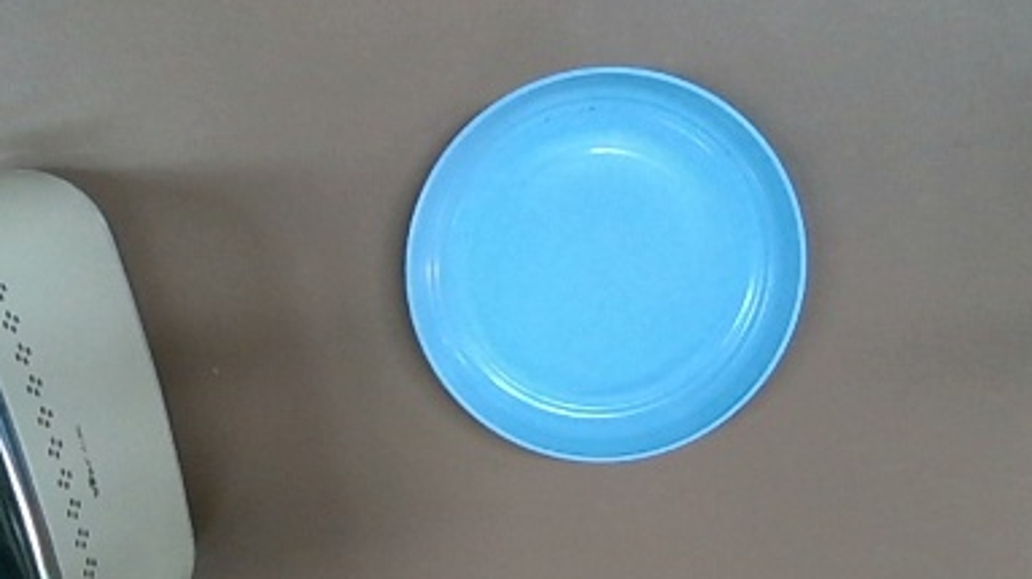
the blue plate physical width ... 19.9 cm
the blue plate z distance from camera ... 53.6 cm
